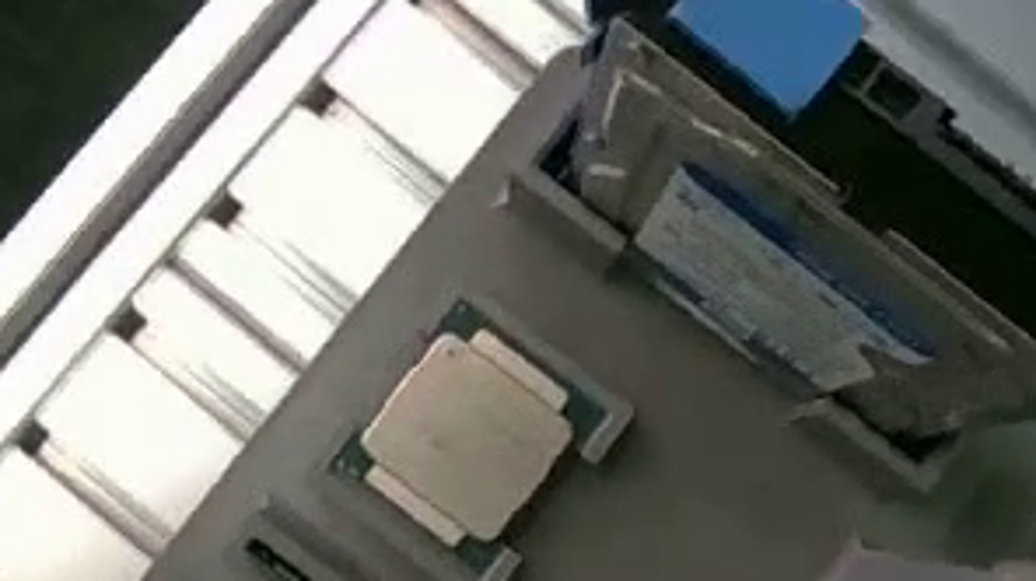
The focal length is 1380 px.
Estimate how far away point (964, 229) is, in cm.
21.8
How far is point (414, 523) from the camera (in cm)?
35.2
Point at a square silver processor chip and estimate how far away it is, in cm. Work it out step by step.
Position in the image: (467, 435)
Edges: (409, 512), (523, 366)
Size in pixels = √((523 − 409)² + (512 − 366)²) = 185 px
Actual size ≈ 4.7 cm
Distance from the camera = focal length × actual size / size in pixels = 1380 × 4.7 / 185 = 35.1 cm
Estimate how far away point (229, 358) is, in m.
0.371
